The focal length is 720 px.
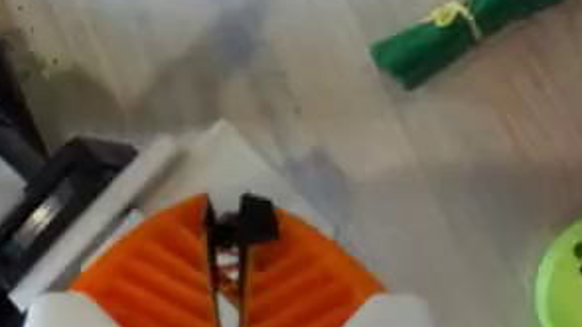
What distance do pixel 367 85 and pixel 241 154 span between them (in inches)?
7.57

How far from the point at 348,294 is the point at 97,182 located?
9.9cm

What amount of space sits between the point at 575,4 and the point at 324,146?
0.483 ft

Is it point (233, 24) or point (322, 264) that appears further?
point (233, 24)

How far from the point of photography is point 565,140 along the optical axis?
394mm

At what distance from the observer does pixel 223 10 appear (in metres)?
0.421

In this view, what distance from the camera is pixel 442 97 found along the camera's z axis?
1.321 feet

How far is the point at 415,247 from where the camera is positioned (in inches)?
15.78

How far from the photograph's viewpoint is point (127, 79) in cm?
42.7

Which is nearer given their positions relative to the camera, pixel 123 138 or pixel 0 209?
pixel 0 209

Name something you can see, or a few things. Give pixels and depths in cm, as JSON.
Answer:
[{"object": "vegetable", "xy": [474, 8], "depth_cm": 37.8}]

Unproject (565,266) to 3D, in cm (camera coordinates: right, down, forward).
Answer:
(13.4, 5.2, 37.1)

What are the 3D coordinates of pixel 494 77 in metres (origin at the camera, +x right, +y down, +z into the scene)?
(0.106, -0.045, 0.400)

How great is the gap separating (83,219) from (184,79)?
0.701 feet

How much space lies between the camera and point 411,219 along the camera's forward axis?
1.318 feet

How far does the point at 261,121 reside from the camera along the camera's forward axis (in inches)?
16.34

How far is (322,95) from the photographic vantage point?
1.349 feet

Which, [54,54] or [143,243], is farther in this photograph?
[54,54]
